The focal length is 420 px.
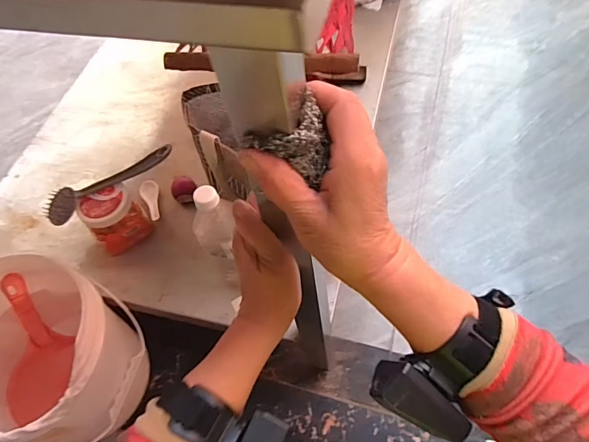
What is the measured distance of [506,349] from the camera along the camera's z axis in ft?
0.896

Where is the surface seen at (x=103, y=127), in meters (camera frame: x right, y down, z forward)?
(-0.424, -0.208, 0.933)

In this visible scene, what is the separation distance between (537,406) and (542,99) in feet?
3.608

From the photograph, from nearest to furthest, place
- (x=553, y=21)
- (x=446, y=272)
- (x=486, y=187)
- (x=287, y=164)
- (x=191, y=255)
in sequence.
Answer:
(x=287, y=164), (x=191, y=255), (x=446, y=272), (x=486, y=187), (x=553, y=21)

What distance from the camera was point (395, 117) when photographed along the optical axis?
3.793ft

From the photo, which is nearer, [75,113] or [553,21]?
[75,113]

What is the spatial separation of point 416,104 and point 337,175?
3.331ft

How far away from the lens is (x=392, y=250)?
0.281 meters

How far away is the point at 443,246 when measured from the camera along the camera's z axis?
93.7 cm

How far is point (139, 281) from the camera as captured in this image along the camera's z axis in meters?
0.740

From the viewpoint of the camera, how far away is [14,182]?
0.891m

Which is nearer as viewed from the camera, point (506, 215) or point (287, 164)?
point (287, 164)

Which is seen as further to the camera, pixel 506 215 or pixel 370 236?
pixel 506 215

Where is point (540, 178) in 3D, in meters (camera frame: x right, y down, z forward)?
(0.590, -0.103, 1.005)

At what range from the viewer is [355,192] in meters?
0.256

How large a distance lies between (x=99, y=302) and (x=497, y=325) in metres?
0.543

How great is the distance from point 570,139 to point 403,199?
1.514 ft

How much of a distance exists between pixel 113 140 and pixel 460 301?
835 mm

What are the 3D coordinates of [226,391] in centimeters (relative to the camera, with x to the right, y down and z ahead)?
(-5.3, 13.1, 32.4)

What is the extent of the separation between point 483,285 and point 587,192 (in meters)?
0.371

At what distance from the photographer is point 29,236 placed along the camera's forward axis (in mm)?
816

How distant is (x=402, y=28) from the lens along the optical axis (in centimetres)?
137.8

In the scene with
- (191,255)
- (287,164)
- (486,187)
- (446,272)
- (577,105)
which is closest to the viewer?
(287,164)
